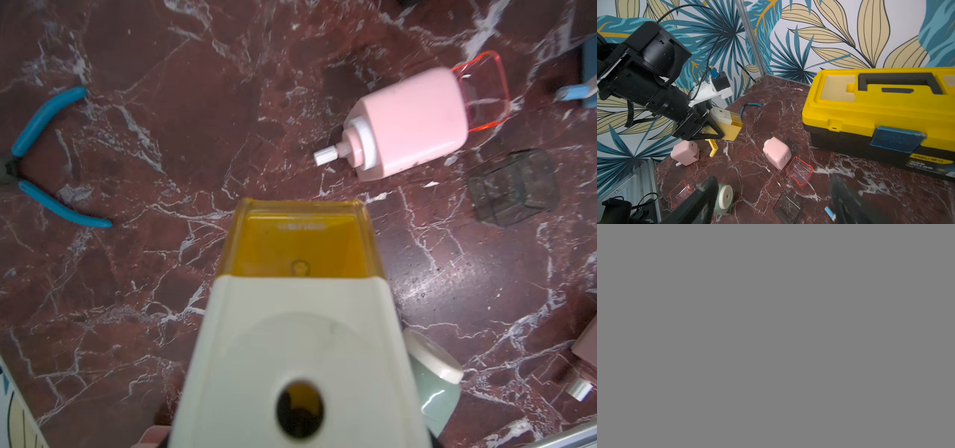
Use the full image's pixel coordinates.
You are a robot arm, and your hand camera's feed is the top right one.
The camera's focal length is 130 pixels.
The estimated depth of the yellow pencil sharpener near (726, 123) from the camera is 31.5 centimeters.
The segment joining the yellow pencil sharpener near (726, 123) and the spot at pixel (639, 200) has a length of 46.1 centimeters.
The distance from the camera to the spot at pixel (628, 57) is 19.0 centimeters.
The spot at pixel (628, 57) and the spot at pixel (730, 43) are 54.4 centimeters apart.
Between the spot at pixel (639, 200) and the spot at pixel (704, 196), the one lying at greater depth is the spot at pixel (639, 200).
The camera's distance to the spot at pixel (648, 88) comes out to 21.1 centimeters.
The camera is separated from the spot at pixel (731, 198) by 33.8 centimeters.
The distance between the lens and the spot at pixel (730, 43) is 67.0 centimeters.
